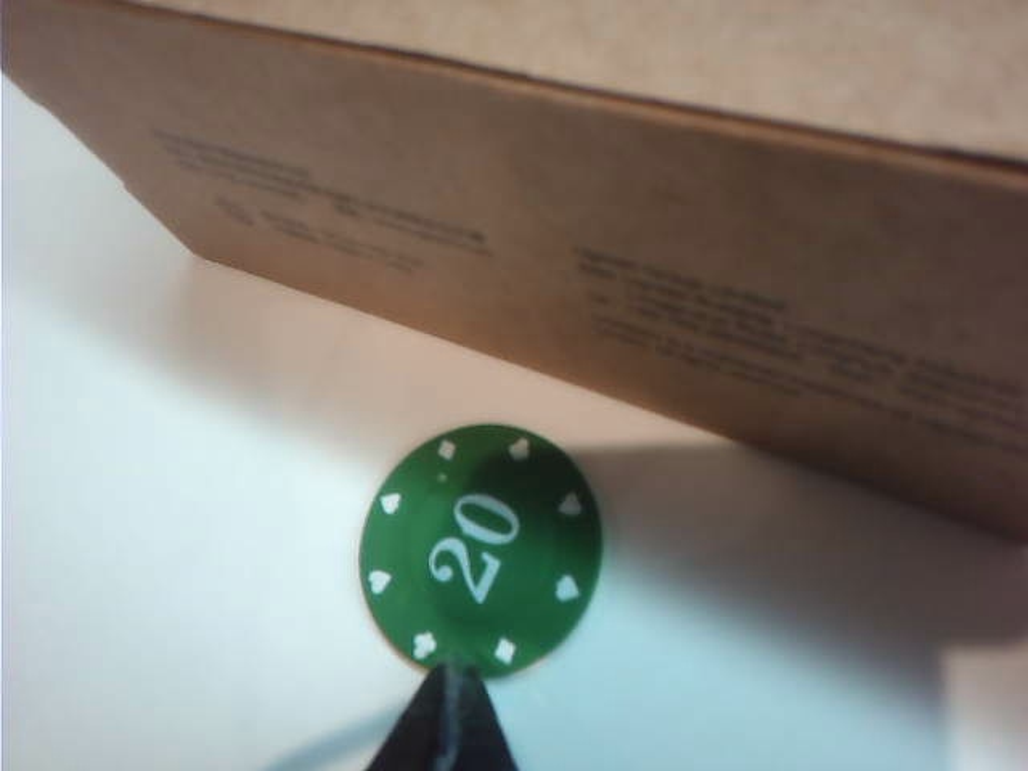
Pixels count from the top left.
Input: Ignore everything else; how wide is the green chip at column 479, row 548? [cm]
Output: I'd put it at 3.9 centimetres.
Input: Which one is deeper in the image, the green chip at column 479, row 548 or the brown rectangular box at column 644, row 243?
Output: I'd go with the green chip.
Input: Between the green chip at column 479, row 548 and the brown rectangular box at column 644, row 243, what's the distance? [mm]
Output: I'd say 60 millimetres.
